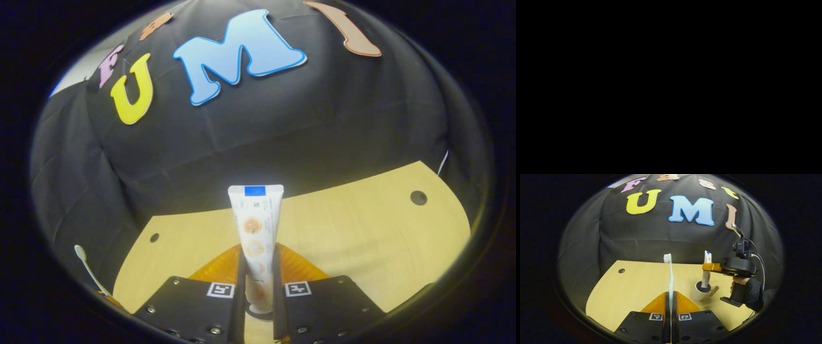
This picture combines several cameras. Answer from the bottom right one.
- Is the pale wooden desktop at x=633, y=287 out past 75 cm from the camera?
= nope
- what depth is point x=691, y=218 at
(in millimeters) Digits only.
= 582
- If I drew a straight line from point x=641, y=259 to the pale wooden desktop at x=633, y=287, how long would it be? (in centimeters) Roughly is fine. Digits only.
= 43
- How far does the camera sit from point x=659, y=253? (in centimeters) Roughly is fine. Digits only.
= 74
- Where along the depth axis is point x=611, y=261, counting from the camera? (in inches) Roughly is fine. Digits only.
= 30
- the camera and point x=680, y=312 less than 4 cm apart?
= nope
